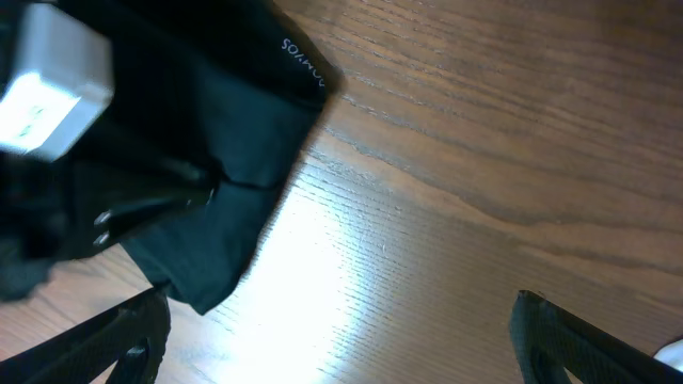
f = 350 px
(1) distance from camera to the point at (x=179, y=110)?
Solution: Somewhere near 23.4 cm.
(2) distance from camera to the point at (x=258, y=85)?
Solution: Somewhere near 22.1 cm.
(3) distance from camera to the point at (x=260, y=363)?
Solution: Somewhere near 30.5 cm.
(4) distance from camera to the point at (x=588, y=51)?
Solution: Somewhere near 19.4 cm.
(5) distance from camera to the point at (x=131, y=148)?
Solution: Somewhere near 19.2 cm.
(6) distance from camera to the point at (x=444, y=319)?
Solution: Somewhere near 25.5 cm.
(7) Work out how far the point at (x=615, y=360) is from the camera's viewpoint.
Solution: Its depth is about 6.1 cm.
